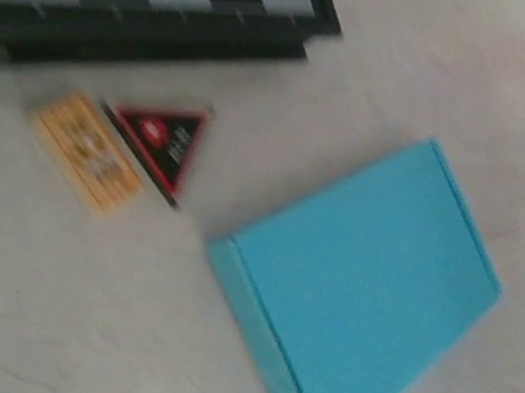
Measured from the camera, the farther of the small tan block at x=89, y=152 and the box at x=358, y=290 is the box.
